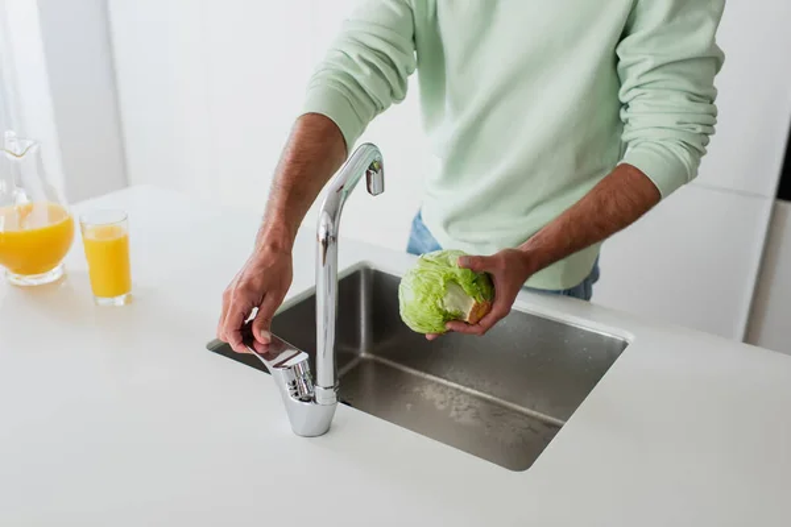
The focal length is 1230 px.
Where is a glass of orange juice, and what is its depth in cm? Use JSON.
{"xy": [107, 256], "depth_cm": 143.3}
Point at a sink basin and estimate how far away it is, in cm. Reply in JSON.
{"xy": [455, 370], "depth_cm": 156.2}
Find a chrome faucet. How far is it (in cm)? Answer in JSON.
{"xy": [294, 360], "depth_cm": 121.0}
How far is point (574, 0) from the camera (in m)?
1.474
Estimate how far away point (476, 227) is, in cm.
161.2
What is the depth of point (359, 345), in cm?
160.5
